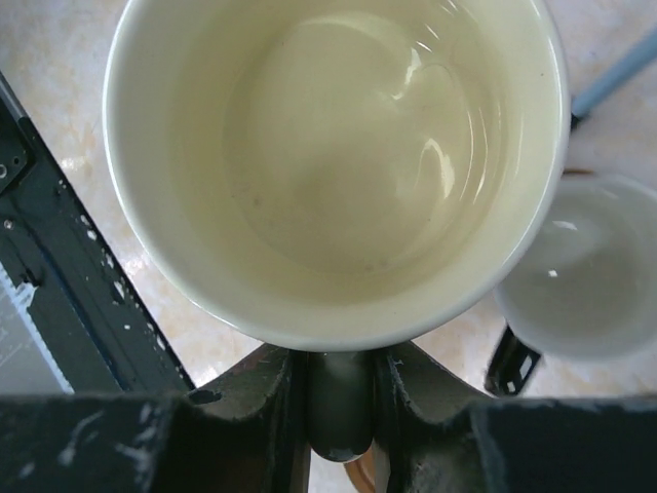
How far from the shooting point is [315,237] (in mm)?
133

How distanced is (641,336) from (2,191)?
55.2cm

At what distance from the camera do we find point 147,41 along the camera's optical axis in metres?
0.092

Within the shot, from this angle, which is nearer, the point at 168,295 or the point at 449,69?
the point at 449,69

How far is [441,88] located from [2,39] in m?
0.527

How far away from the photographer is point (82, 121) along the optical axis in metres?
0.437

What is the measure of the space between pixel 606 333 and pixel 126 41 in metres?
0.200

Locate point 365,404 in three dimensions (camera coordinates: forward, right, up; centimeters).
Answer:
(10.5, 0.9, -3.8)

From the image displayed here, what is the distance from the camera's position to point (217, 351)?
0.395 meters

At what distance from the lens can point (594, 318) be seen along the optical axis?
7.51 inches

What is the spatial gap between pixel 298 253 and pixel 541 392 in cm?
25.8

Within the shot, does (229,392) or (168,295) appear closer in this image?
(229,392)

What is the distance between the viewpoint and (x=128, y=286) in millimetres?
425

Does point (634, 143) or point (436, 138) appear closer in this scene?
point (436, 138)

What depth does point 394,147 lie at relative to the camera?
13.3cm

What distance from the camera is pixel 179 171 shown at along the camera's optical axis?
0.107 metres

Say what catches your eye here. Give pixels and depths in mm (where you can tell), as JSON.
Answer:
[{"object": "tilted cream ceramic mug", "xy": [331, 154], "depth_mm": 134}, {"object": "dark-handled mug", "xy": [597, 267]}]

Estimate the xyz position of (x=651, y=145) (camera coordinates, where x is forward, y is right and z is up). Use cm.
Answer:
(27.5, 21.1, 6.6)
